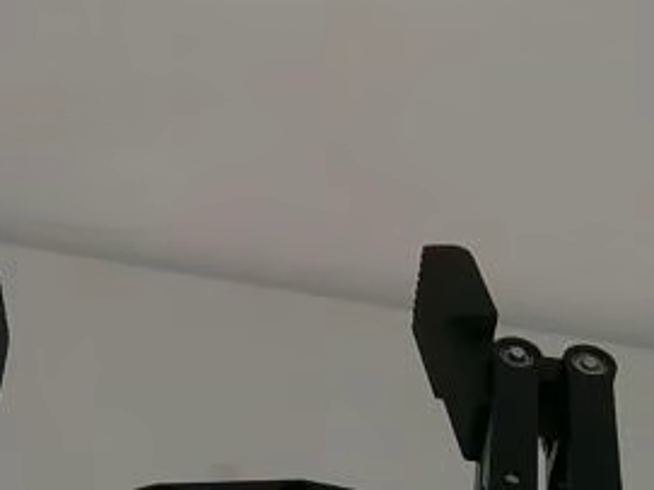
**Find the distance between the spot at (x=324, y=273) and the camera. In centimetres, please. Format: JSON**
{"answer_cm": 52.8}

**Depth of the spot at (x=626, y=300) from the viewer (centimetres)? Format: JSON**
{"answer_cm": 53.4}

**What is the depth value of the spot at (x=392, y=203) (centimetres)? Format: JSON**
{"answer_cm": 50.2}

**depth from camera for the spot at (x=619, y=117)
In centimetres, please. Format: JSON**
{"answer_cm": 47.0}

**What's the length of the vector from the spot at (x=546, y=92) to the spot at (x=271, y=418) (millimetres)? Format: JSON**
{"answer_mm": 199}

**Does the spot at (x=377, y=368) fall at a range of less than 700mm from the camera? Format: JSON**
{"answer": true}

